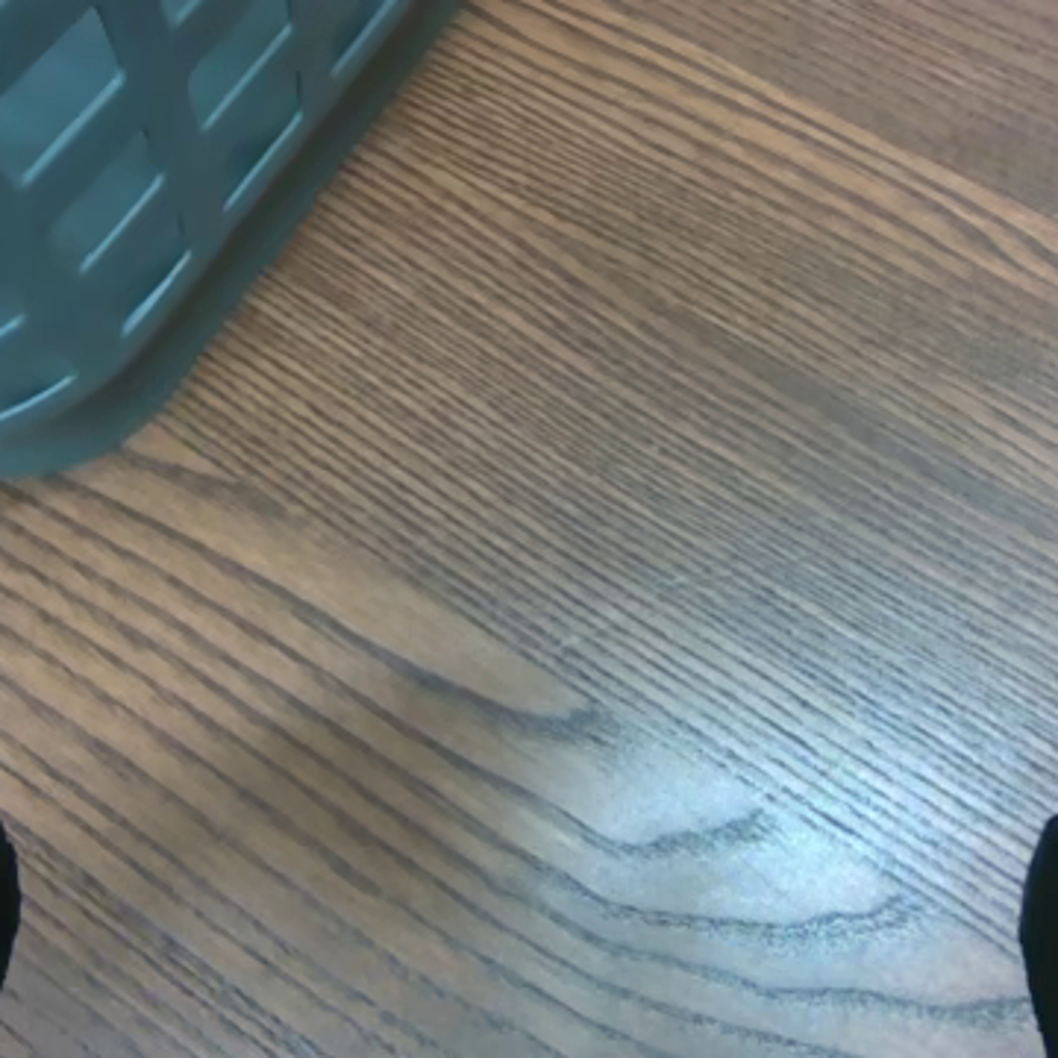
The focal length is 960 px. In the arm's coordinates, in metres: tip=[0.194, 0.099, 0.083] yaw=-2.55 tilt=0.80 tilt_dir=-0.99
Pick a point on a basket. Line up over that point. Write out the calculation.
Basket: pixel (4, 251)
Going straight down, the gripper lands at: (491, 869)
Error right in the image ≈ -0.067 m
Error up in the image ≈ 0.076 m
Image right, in the arm's axes = (cos(yaw), sin(yaw)) = (cos(-2.55), sin(-2.55)) = (-0.830, -0.558)
Image up, in the arm's axes = (-sin(yaw), cos(yaw)) = (0.558, -0.830)
Move = error right × image right + error up × image up = -0.067 × (-0.830, -0.558) + 0.076 × (0.558, -0.830) = (0.098, -0.026) m
Target = tip + move = (0.194, 0.099) + (0.098, -0.026) = (0.292, 0.073) m
Distance to move = √(0.098² + (-0.026)²) = 0.101 m
Lined up before moving (within 0.02 m)? 0.101 ≥ 0.02, so no
